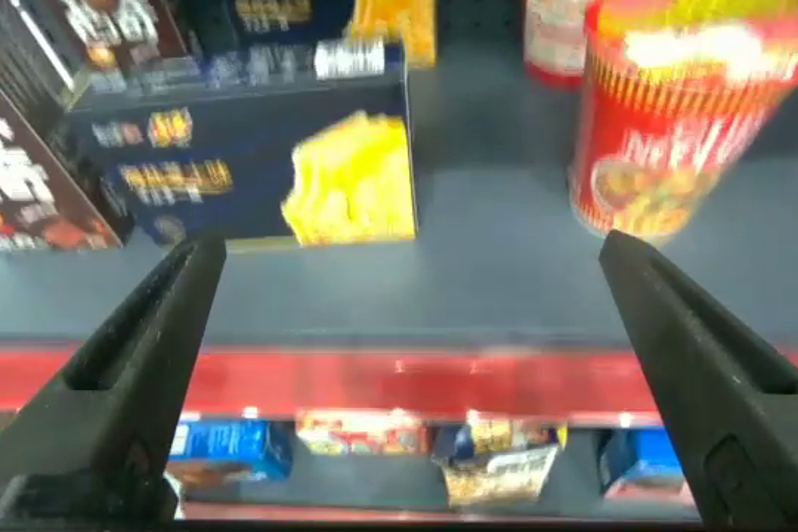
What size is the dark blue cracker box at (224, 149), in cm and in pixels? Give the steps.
Physical size ≈ 16.1 cm
Edges: (91, 157), (408, 138)
Size in pixels = √((408 − 91)² + (157 − 138)²) = 318 px
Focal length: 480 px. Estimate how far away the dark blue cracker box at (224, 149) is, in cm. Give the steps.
Distance from the camera = focal length × physical size / size in pixels = 480 × 16.1 / 318 = 24.3 cm
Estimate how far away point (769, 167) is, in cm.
28.8
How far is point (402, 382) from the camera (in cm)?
24.6
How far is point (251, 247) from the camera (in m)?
0.293
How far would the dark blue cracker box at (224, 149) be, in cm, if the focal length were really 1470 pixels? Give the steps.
Distance from the camera = focal length × physical size / size in pixels = 1470 × 16.1 / 318 = 74.4 cm
